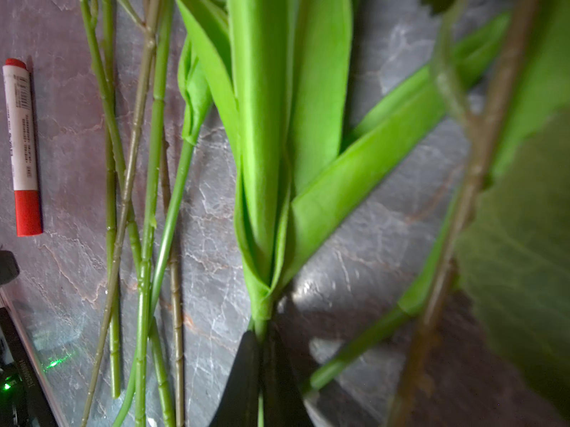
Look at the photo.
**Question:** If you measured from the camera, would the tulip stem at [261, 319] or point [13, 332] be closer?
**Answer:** The tulip stem at [261, 319].

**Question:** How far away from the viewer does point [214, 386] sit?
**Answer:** 11.6 centimeters.

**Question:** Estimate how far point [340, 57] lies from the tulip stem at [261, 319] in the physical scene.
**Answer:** 8.2 centimeters.

